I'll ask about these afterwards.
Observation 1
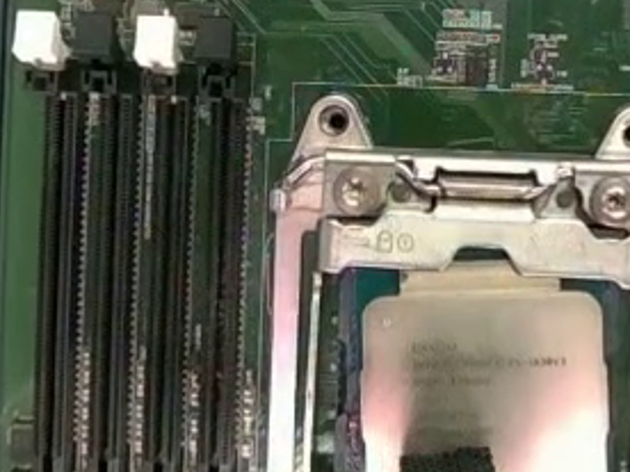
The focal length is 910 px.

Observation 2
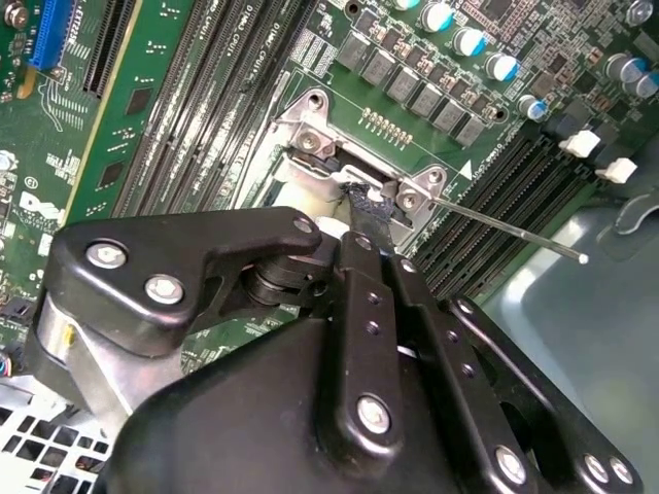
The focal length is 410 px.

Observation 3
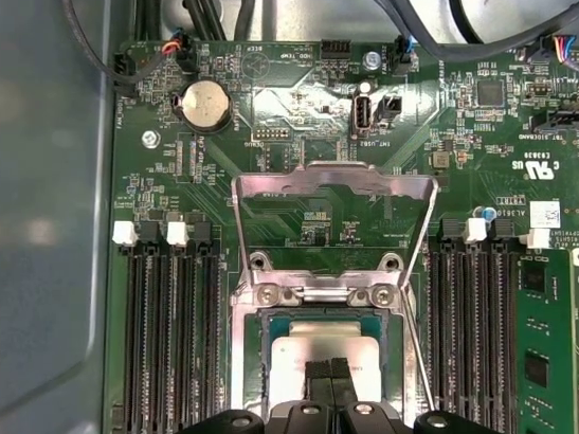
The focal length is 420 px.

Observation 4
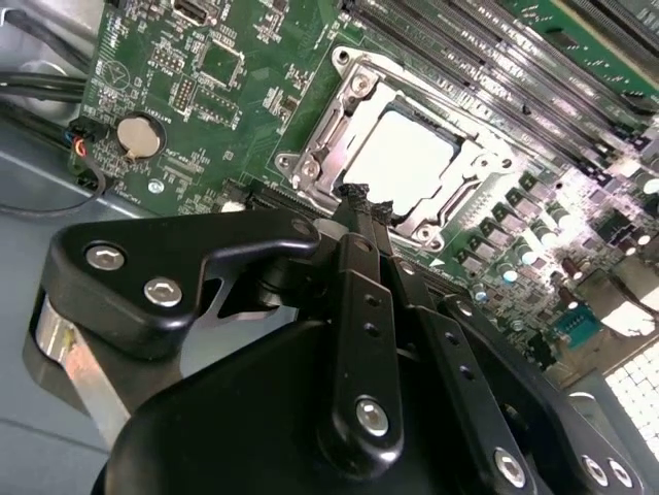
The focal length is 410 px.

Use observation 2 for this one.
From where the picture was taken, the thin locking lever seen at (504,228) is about 12.4 centimetres away.
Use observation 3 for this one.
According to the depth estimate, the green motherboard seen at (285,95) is 18.0 centimetres from the camera.
